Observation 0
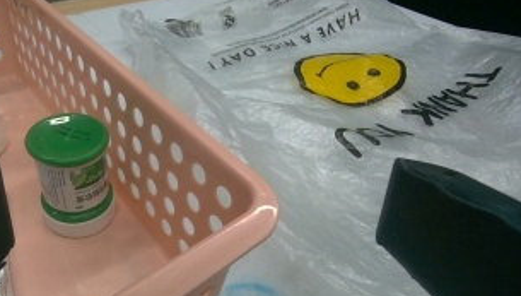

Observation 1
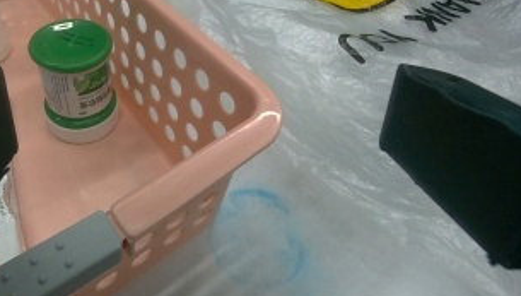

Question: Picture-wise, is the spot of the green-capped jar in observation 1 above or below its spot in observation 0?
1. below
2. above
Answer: 2

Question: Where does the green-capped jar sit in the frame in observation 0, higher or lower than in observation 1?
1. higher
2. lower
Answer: 2

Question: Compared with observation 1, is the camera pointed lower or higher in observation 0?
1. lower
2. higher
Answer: 2

